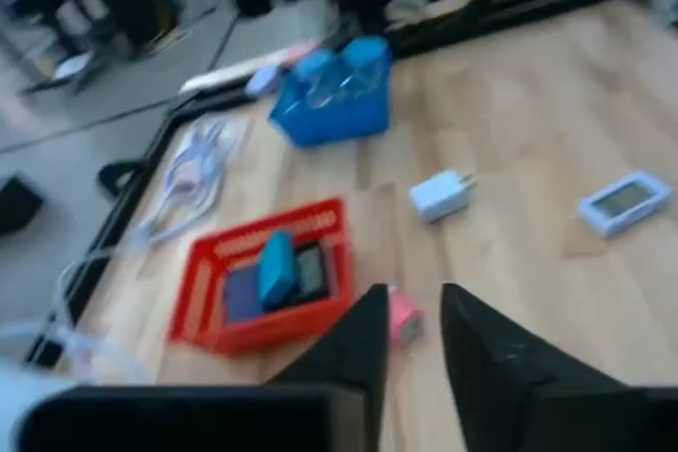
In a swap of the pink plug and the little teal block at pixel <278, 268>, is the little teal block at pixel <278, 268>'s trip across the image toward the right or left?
right
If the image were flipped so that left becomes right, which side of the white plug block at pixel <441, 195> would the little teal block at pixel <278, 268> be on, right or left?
right
